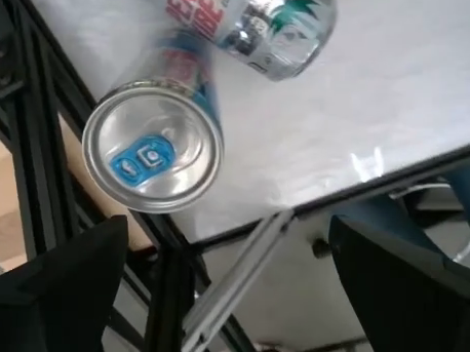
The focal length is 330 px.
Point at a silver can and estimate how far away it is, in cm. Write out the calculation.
Location: (153, 132)
Edges: (119, 85), (218, 173)
Span in the image = sqrt((218 - 119)^2 + (173 - 85)^2) = 132 px
Physical span: about 4.7 cm
Distance from the camera = focal length * physical span / span in the image = 330 * 4.7 / 132 = 11.8 cm
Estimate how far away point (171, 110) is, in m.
0.115
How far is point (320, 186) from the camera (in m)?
0.290
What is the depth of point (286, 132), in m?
0.263
